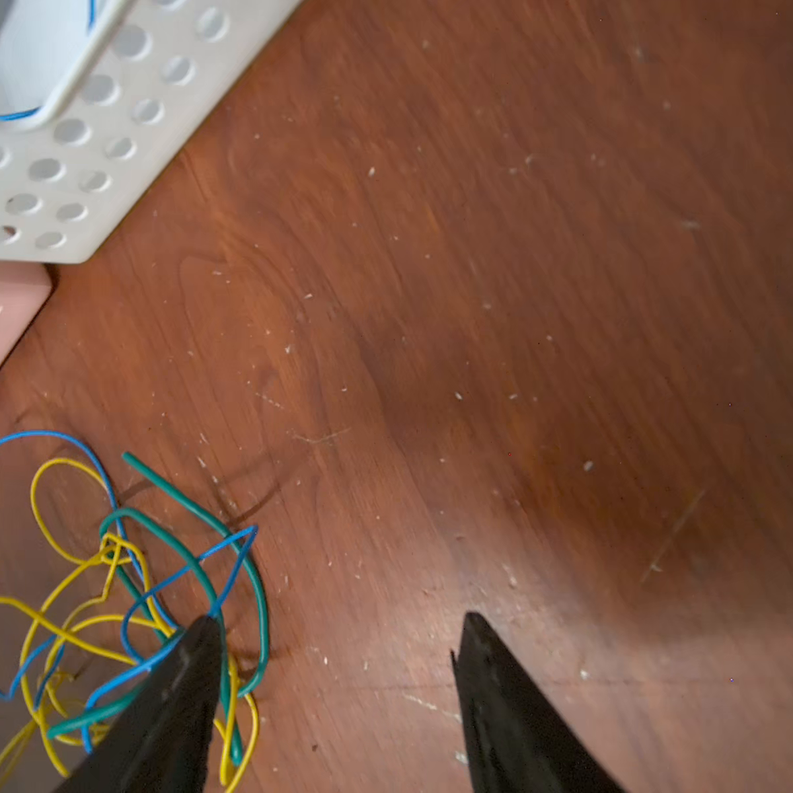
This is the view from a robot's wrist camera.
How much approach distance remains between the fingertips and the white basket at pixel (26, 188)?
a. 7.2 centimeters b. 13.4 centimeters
a. 7.2 centimeters
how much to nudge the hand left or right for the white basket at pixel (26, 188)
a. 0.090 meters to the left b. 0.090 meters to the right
a. 0.090 meters to the left
